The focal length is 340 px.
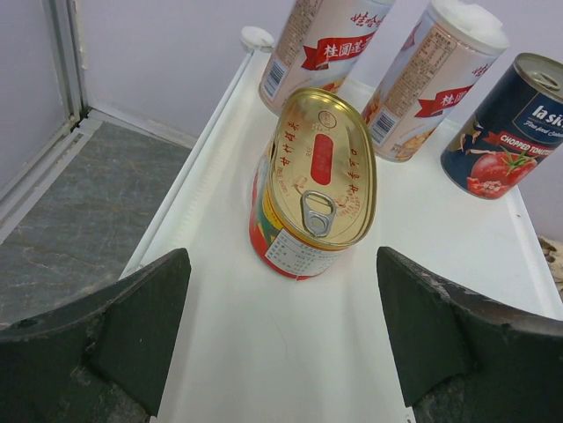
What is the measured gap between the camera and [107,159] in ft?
1.913

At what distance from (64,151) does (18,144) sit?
0.063 metres

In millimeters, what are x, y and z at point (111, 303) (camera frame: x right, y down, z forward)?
(-45, 24, 87)

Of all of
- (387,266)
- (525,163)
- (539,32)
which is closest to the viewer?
(387,266)

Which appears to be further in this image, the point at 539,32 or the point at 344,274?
the point at 539,32

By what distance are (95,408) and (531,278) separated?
0.313 meters

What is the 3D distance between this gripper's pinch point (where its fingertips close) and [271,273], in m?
0.057

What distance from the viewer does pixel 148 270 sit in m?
0.113

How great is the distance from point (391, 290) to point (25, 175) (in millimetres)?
641

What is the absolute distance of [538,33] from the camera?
1.450 feet

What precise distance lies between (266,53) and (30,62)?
400 mm

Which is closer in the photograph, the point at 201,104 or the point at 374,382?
the point at 374,382

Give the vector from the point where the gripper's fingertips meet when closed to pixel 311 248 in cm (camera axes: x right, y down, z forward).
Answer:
(1.5, 0.0, 3.1)

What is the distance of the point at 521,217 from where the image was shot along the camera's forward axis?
1.055ft

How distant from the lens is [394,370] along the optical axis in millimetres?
191

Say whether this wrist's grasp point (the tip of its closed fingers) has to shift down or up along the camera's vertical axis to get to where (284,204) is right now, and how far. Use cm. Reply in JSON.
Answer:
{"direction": "up", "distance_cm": 2.3}

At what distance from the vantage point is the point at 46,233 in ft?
1.557

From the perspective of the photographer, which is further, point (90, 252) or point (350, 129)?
point (90, 252)

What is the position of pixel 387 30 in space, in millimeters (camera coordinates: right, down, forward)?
(138, -247, 468)

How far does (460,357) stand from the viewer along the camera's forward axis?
0.254ft

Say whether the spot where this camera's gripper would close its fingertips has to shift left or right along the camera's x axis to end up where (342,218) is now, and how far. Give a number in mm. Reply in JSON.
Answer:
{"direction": "right", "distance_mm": 34}

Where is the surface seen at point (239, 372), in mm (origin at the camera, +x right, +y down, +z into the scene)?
(-23, 77, 164)

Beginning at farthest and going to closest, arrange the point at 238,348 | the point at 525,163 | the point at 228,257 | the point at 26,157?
the point at 26,157 > the point at 525,163 > the point at 228,257 > the point at 238,348

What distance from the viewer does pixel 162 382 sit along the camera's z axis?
11.6cm

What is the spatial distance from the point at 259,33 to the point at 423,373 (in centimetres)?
35.4

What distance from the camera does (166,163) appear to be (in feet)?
2.034

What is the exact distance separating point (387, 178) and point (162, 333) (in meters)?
0.238
